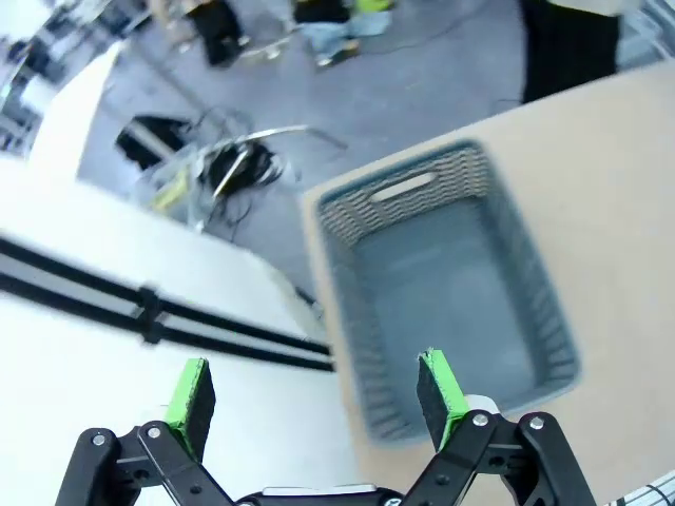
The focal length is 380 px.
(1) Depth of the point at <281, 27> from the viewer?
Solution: 2312 millimeters
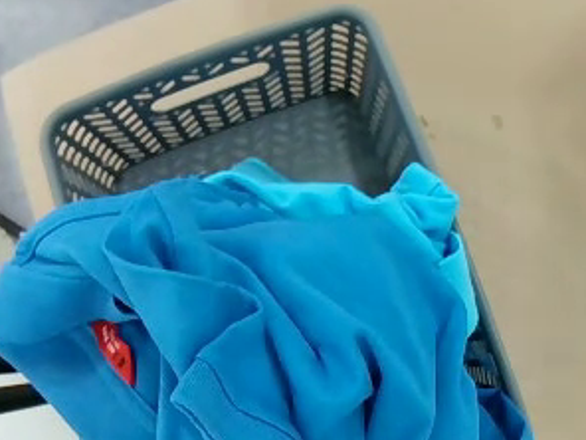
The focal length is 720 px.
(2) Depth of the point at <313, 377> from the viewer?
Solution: 302 millimeters
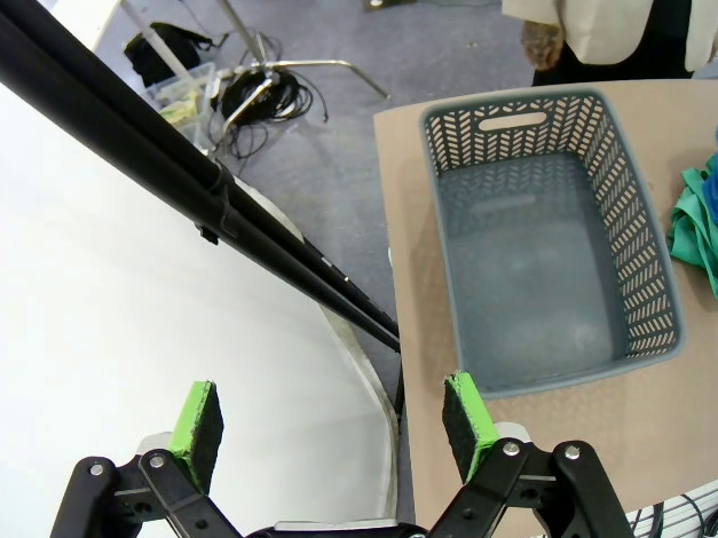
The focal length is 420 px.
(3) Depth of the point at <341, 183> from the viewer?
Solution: 1603 millimeters
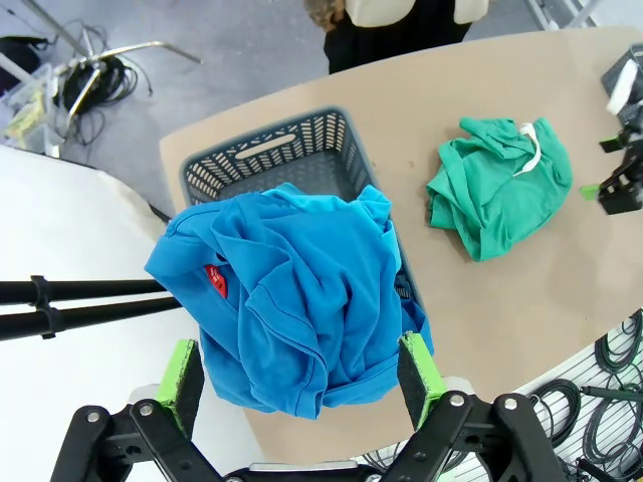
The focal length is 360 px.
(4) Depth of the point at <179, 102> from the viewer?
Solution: 1492 millimeters
